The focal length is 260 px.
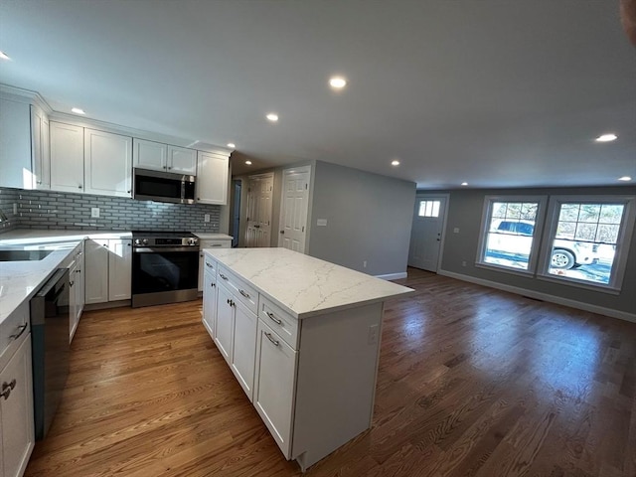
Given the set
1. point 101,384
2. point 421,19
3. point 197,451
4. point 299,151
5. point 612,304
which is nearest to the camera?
point 421,19

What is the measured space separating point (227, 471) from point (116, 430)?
2.51 ft

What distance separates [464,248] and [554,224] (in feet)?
5.85

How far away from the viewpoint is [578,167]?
351 cm

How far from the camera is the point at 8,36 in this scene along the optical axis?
1.53 m

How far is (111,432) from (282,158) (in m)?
3.99

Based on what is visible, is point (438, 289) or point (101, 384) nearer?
point (101, 384)

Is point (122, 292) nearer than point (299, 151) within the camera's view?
Yes

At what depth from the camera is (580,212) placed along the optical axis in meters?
5.05

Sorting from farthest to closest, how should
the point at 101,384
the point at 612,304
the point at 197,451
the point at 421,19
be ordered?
the point at 612,304 → the point at 101,384 → the point at 197,451 → the point at 421,19

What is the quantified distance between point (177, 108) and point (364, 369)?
2.72 meters

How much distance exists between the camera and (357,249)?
5305 mm

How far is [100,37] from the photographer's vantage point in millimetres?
1472

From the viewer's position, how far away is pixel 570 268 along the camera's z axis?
514 cm

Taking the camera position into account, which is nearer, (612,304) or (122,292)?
(122,292)

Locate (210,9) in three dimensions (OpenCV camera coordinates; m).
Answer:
(-0.50, -1.05, 1.21)

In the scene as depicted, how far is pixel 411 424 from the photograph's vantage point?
1819 millimetres

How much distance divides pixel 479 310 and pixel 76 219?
5.98 meters

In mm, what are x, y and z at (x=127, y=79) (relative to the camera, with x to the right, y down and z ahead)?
(-1411, -1183, 1957)

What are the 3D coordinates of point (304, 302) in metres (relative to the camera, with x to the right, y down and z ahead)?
(-0.07, 0.33, 1.37)

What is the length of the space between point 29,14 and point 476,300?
6108 millimetres

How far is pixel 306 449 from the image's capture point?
1.43 meters

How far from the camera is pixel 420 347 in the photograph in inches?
114
